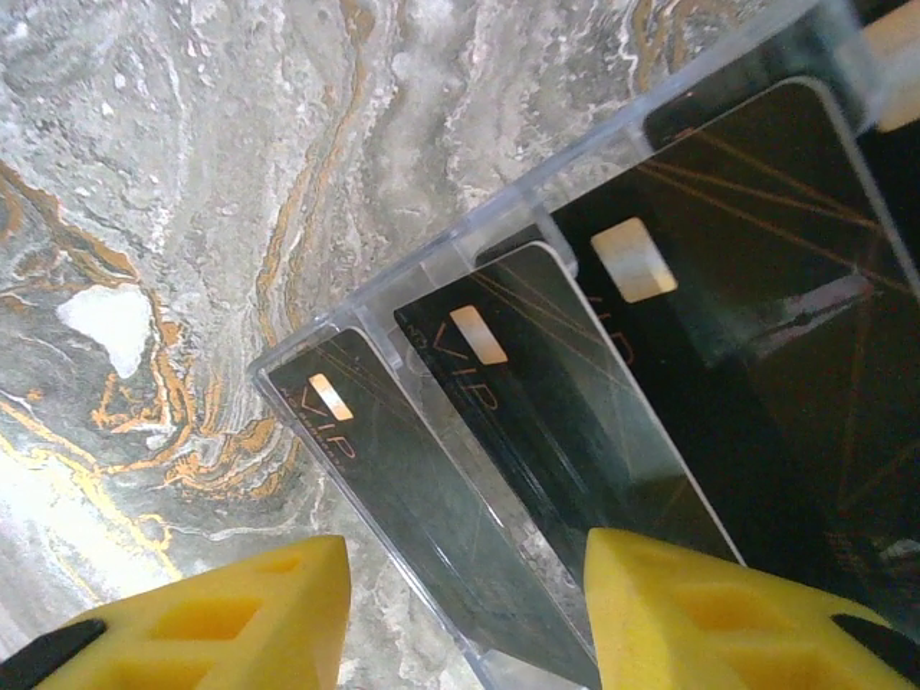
My fingers need to get to the black VIP card at (x=388, y=473). Left or right, up or down, forward or back, by how much each?

1.6 centimeters to the left, 0.1 centimeters up, 2.1 centimeters forward

